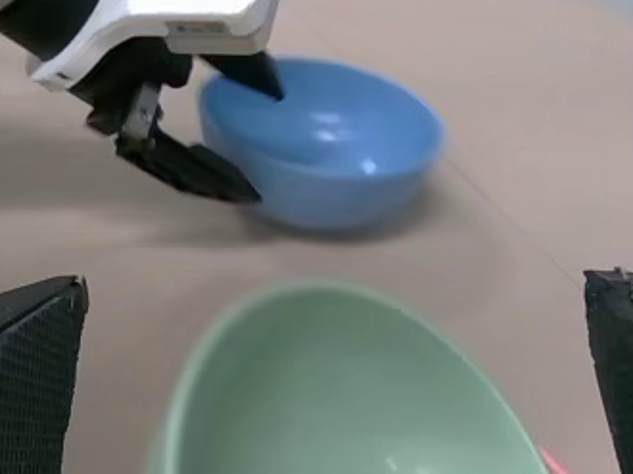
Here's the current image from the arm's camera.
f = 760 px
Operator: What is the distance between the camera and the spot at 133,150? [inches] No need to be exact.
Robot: 13 inches
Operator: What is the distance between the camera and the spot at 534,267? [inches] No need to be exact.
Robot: 16 inches
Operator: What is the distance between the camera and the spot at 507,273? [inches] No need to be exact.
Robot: 16 inches
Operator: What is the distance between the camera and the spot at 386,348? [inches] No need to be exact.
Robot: 10 inches
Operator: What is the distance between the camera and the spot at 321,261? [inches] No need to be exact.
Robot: 15 inches
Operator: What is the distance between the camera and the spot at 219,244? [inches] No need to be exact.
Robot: 14 inches
